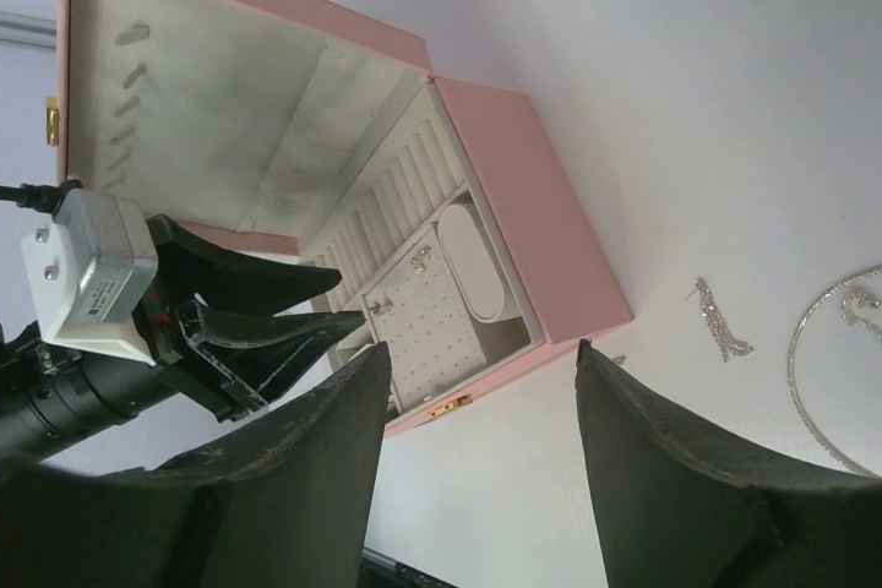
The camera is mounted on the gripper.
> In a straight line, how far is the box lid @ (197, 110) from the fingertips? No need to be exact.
Roughly 269 millimeters.
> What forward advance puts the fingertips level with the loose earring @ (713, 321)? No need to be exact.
About 86 millimeters.
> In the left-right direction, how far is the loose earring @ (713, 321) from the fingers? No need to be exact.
Just about 124 millimeters right.
